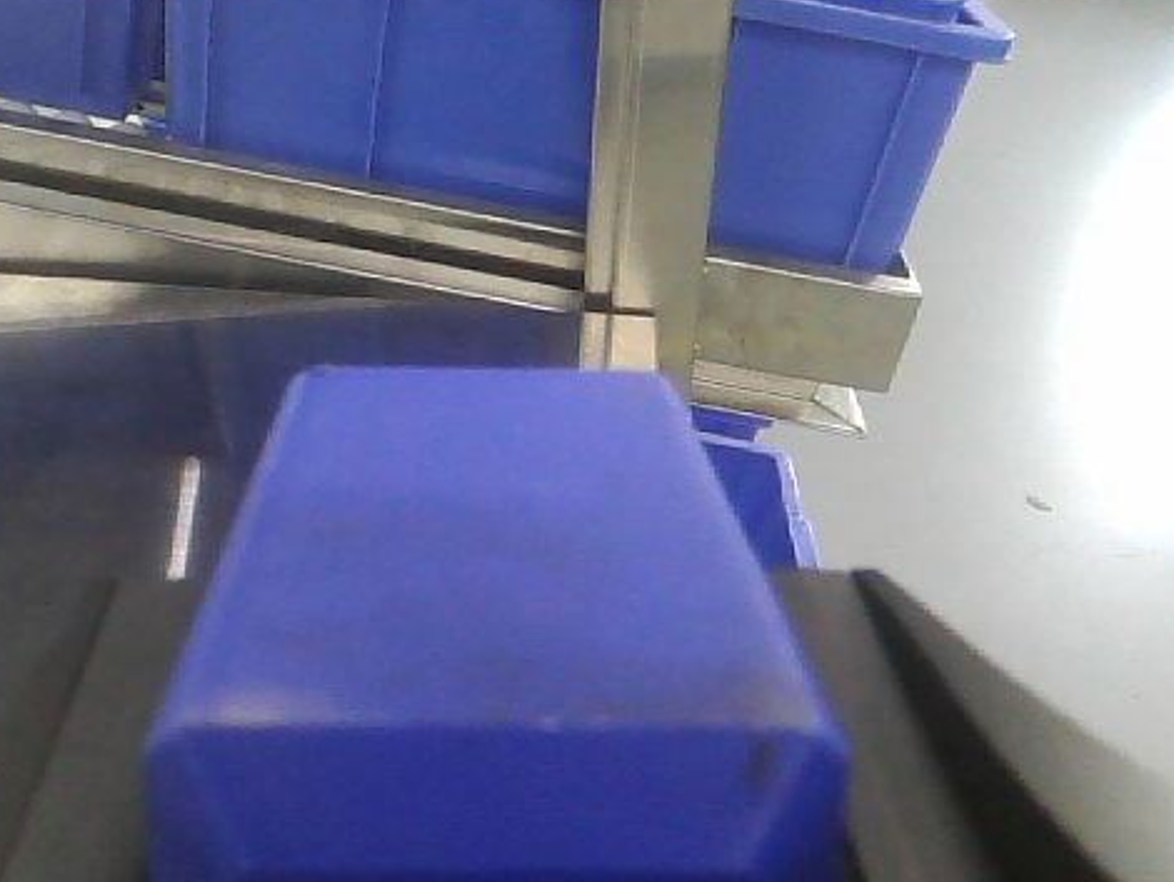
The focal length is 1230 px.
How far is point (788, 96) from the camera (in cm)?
68.0
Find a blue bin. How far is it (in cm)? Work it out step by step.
Pixel: (493, 713)
Endpoints: (178, 665), (805, 665)
Size in pixels = 805 − 178 = 627 px
True size ≈ 3.8 cm
Distance from the camera = focal length × true size / size in pixels = 1230 × 3.8 / 627 = 7.5 cm
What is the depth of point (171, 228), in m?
0.708
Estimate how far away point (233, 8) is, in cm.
69.7
